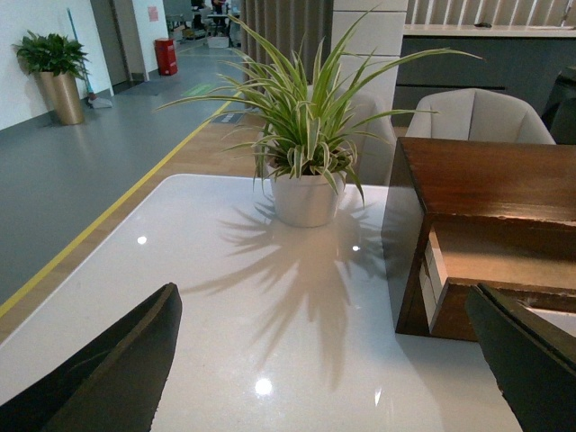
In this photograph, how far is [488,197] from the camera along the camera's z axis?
429 mm

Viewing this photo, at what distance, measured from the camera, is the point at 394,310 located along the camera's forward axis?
1.731ft

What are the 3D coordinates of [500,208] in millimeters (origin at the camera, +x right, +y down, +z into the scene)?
(243, -14, 405)

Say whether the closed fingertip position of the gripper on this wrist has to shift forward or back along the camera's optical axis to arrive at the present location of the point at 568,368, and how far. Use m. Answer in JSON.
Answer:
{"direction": "back", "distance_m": 0.032}

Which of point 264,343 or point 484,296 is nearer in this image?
point 484,296

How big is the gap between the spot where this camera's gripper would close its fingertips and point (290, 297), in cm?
49.1

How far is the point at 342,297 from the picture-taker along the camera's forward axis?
58.1cm

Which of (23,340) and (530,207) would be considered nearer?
(530,207)

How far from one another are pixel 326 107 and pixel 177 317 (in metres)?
0.637

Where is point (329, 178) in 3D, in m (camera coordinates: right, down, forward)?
(0.072, -0.071, 0.611)

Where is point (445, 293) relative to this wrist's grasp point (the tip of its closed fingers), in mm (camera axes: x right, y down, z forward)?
(142, 48, 239)

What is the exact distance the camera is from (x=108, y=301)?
572 mm

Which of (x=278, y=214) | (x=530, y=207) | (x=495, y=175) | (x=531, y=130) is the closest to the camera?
(x=530, y=207)

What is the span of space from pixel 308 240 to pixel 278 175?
0.145m

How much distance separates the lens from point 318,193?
0.698 metres

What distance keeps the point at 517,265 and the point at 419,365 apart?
179 mm

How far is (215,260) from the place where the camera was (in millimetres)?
662

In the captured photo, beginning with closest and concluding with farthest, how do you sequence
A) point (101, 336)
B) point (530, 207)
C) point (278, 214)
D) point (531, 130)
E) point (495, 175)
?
point (101, 336) → point (530, 207) → point (495, 175) → point (278, 214) → point (531, 130)

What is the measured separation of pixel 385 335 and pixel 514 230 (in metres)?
0.223

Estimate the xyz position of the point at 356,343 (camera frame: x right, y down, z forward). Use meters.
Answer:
(0.097, 0.172, 0.501)

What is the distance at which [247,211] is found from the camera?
32.17 inches

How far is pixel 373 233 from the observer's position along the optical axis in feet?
2.426

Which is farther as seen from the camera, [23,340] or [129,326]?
[23,340]

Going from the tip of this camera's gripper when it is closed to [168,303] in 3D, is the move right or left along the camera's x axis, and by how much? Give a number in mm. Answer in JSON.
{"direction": "left", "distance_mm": 39}

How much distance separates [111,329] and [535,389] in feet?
0.307

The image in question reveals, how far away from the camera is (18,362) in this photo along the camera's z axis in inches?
18.65

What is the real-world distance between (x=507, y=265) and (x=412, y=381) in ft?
0.614
